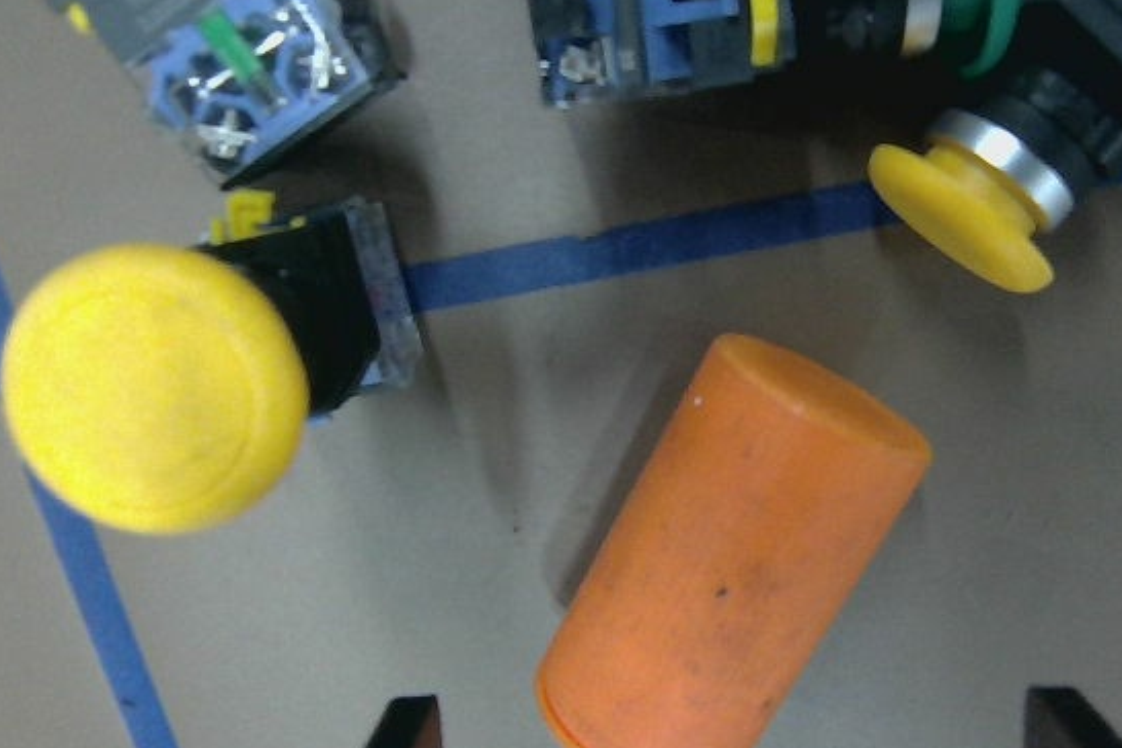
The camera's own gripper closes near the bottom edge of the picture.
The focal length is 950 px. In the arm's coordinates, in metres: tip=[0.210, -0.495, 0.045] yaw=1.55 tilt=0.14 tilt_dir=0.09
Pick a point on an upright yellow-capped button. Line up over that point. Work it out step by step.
Upright yellow-capped button: at (155, 387)
Spot straight below the gripper: (719, 677)
Offset right in the picture ~ -0.072 m
Offset up in the picture ~ 0.067 m
Picture right, in the arm's axes = (cos(yaw), sin(yaw)) = (cos(1.55), sin(1.55)) = (0.021, 1.000)
Picture up, in the arm's axes = (-sin(yaw), cos(yaw)) = (-1.000, 0.021)
Move = offset right * picture right + offset up * picture up = -0.072 * (0.021, 1.000) + 0.067 * (-1.000, 0.021) = (-0.069, -0.071) m
Goal = tip + move = (0.210, -0.495) + (-0.069, -0.071) = (0.141, -0.566) m
Length of the move = sqrt((-0.069)**2 + (-0.071)**2) = 0.099 m
Lined up to begin with (within 0.02 m)? 0.099 >= 0.02, so no
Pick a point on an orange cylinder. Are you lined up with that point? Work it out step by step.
Orange cylinder: at (730, 572)
Spot straight below the gripper: (719, 677)
Offset right in the picture ~ 0.002 m
Offset up in the picture ~ 0.021 m
Picture right, in the arm's axes = (cos(yaw), sin(yaw)) = (cos(1.55), sin(1.55)) = (0.021, 1.000)
Picture up, in the arm's axes = (-sin(yaw), cos(yaw)) = (-1.000, 0.021)
Move = offset right * picture right + offset up * picture up = 0.002 * (0.021, 1.000) + 0.021 * (-1.000, 0.021) = (-0.021, 0.002) m
Goal = tip + move = (0.210, -0.495) + (-0.021, 0.002) = (0.189, -0.493) m
Length of the move = sqrt((-0.021)**2 + 0.002**2) = 0.021 m
Lined up (within 0.02 m)? 0.021 >= 0.02, so no
